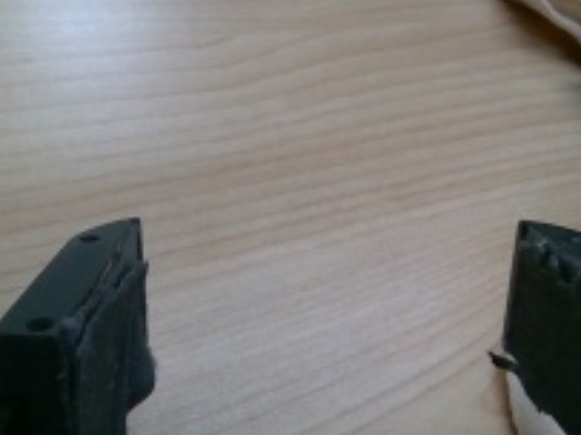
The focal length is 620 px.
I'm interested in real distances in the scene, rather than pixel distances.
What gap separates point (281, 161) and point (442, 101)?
0.067 m

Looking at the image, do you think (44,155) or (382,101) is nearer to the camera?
(44,155)

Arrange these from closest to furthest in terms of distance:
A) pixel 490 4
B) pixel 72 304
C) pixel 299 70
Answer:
pixel 72 304, pixel 299 70, pixel 490 4

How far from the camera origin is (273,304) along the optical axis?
139mm

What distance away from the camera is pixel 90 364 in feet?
0.228

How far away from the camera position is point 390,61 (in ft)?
0.692

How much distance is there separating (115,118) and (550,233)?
110 mm

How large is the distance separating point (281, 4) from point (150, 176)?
3.69 inches

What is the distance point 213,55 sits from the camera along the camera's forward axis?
0.615 ft

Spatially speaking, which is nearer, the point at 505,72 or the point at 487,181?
the point at 487,181

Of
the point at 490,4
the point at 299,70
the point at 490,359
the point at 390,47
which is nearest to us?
the point at 490,359

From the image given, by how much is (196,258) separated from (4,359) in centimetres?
7.6

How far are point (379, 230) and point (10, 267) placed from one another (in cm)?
8.9

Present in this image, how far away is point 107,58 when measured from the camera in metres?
0.174

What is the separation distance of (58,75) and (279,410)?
0.106m

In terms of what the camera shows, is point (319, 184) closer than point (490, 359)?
No

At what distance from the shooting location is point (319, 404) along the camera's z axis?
127mm

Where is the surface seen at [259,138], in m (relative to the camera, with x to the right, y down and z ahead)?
(-0.009, -0.021, 0.171)

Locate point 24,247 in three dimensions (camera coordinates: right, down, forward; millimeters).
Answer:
(-57, 6, 130)

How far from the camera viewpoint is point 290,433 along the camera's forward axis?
0.121 metres

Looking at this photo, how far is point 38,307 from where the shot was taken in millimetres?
70

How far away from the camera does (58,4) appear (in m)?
0.183

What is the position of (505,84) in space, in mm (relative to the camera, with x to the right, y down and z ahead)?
(75, -46, 222)
